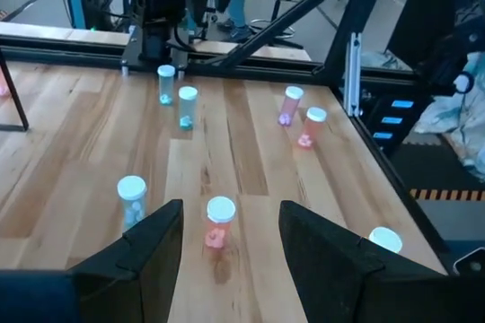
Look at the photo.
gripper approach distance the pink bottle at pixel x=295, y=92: 14.2 inches.
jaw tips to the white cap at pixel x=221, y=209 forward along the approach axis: 5.7 inches.
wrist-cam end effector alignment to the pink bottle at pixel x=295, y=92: Right: 4.7 inches; up: 0.2 inches.
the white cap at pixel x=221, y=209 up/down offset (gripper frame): Down: 3.0 inches.
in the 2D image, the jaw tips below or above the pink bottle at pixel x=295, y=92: Below.
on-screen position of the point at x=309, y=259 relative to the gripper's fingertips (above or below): Below.
